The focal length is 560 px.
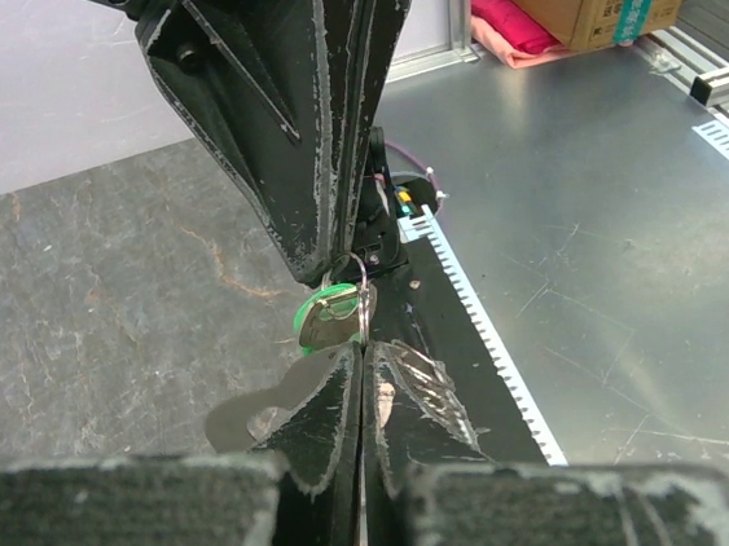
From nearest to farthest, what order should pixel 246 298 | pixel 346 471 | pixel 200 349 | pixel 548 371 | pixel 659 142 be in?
pixel 346 471, pixel 548 371, pixel 200 349, pixel 246 298, pixel 659 142

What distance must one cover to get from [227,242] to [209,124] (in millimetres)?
519

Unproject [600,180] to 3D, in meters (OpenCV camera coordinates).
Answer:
(0.270, -0.106, 0.638)

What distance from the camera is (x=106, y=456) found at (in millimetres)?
504

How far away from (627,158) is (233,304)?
483 millimetres

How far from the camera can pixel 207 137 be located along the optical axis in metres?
0.156

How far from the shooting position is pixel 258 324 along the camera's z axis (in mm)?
577

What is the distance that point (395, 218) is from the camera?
634mm

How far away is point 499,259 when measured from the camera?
1.914ft

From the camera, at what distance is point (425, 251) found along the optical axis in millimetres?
605

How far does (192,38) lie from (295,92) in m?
0.038

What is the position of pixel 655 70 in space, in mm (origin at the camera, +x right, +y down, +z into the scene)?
(398, -277, 762)

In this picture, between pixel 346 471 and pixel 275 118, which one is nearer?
pixel 346 471

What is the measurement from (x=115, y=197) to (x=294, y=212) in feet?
2.258

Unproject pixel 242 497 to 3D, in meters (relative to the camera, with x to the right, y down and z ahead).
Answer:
(-0.007, 0.013, 0.033)

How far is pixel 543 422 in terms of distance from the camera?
1.518ft

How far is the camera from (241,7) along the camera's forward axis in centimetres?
15.2

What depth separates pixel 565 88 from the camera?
2.503 feet

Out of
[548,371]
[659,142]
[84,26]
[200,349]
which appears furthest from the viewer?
[84,26]

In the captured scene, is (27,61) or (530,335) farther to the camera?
(27,61)

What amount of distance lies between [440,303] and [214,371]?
233 millimetres

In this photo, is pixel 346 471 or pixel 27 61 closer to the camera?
pixel 346 471

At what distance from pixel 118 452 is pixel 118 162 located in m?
0.458
